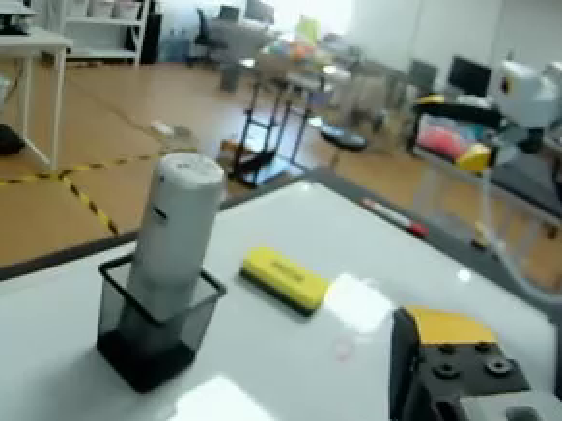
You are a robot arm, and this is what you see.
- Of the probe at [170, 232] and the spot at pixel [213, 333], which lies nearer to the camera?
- The probe at [170, 232].
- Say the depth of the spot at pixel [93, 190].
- 1.97 m.
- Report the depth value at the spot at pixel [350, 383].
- 0.41 m.
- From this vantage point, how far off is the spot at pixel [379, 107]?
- 3.88 m.
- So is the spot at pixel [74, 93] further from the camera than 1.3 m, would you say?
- Yes.
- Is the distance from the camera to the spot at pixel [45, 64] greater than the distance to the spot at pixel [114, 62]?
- No.
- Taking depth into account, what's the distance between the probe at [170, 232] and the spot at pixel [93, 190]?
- 1.93 m.
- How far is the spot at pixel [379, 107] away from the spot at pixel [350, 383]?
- 3.77 m.
